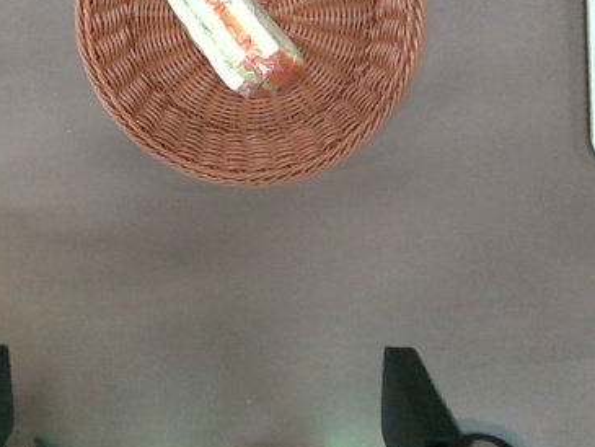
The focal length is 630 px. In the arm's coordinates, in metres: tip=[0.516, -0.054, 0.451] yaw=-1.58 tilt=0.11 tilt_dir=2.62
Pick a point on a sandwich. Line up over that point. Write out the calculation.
Sandwich: at (230, 20)
Going straight down, the gripper lands at: (259, 83)
Error right in the picture ~ -0.018 m
Error up in the picture ~ 0.065 m
Picture right, in the arm's axes = (cos(yaw), sin(yaw)) = (cos(-1.58), sin(-1.58)) = (-0.009, -1.000)
Picture up, in the arm's axes = (-sin(yaw), cos(yaw)) = (1.000, -0.009)
Move = error right * picture right + error up * picture up = -0.018 * (-0.009, -1.000) + 0.065 * (1.000, -0.009) = (0.065, 0.017) m
Target = tip + move = (0.516, -0.054) + (0.065, 0.017) = (0.581, -0.037) m
Length of the move = sqrt(0.065**2 + 0.017**2) = 0.067 m
Lined up before the move (within 0.02 m)? 0.067 >= 0.02, so no
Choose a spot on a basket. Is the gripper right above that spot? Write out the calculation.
Basket: at (116, 103)
Going straight down, the gripper lands at: (259, 83)
Error right in the picture ~ -0.123 m
Error up in the picture ~ -0.008 m
Picture right, in the arm's axes = (cos(yaw), sin(yaw)) = (cos(-1.58), sin(-1.58)) = (-0.009, -1.000)
Picture up, in the arm's axes = (-sin(yaw), cos(yaw)) = (1.000, -0.009)
Move = error right * picture right + error up * picture up = -0.123 * (-0.009, -1.000) + (-0.008) * (1.000, -0.009) = (-0.007, 0.123) m
Target = tip + move = (0.516, -0.054) + (-0.007, 0.123) = (0.509, 0.069) m
Length of the move = sqrt((-0.007)**2 + 0.123**2) = 0.123 m
Lined up (within 0.02 m)? 0.123 >= 0.02, so no
